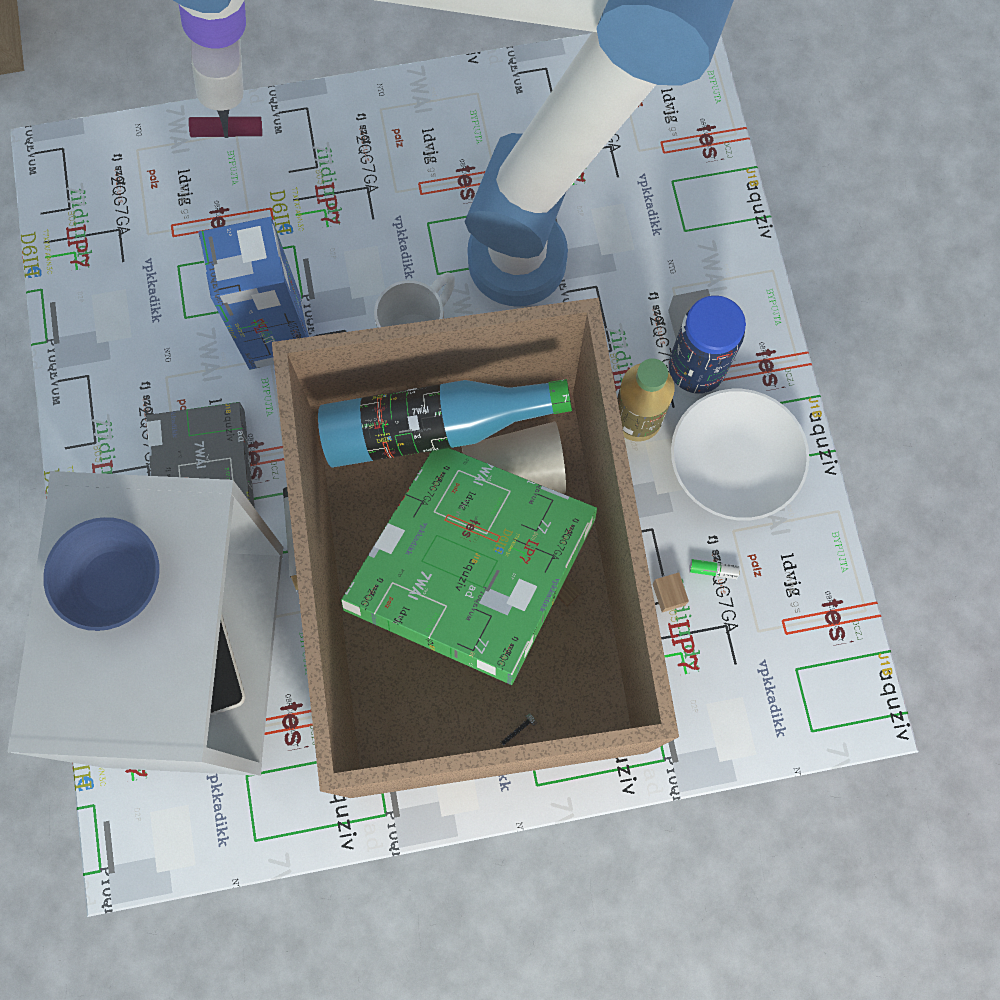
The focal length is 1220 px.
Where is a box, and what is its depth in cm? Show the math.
Position in the image: (471, 562)
Edges: (390, 519), (554, 600)
Apparent size = √((554 - 390)² + (600 - 519)²) = 183 px
Real size ≈ 16.9 cm
Depth = focal length × real size / apparent size = 1220 × 16.9 / 183 = 112.7 cm
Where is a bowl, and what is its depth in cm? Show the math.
Position in the image: (740, 454)
Edges: (671, 455), (808, 455)
Apparent size = 808 - 671 = 137 px
Real size ≈ 14.3 cm
Depth = focal length × real size / apparent size = 1220 × 14.3 / 137 = 127.3 cm
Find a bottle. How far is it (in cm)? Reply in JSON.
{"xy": [645, 399], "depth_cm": 121.1}
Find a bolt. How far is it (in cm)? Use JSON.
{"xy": [523, 725], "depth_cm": 122.3}
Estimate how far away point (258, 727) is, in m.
1.22
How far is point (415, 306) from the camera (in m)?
1.33
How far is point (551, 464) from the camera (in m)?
1.23
